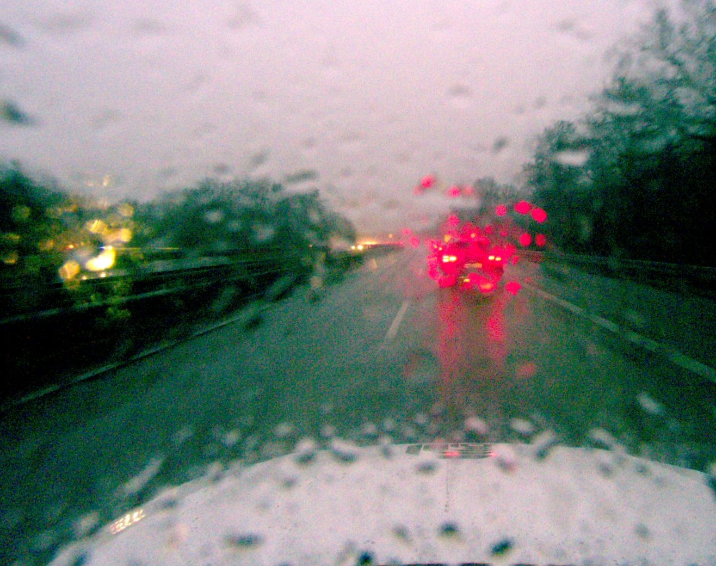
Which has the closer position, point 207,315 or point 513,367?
point 513,367

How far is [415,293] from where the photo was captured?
13.8 metres

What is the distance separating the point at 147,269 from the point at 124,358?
487 cm

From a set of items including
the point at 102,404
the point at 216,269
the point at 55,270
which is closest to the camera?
the point at 102,404

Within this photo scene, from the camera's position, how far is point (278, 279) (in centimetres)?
1917

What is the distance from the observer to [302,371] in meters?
6.60

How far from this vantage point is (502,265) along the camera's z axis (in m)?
13.3

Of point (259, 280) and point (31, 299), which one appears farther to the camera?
point (259, 280)

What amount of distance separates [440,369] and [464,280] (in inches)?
283

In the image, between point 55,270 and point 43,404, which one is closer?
point 43,404

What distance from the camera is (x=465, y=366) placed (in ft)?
20.9

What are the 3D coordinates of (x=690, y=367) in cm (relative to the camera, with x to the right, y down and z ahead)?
(396, 101, 581)

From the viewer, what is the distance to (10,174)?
2104 inches

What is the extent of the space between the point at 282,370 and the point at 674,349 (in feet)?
17.1

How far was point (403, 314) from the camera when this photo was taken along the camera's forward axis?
11.3 meters

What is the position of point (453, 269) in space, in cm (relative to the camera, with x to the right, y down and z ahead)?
(254, -34, 1354)

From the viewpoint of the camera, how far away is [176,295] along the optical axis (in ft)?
45.6

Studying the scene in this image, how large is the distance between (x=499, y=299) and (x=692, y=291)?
223 inches

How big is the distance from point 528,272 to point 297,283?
9614 millimetres

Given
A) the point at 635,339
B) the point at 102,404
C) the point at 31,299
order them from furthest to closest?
the point at 31,299
the point at 635,339
the point at 102,404

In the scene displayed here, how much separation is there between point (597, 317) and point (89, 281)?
32.8ft

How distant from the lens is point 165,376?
6.81m

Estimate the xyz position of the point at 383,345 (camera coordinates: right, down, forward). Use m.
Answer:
(0.45, 0.94, 8.17)
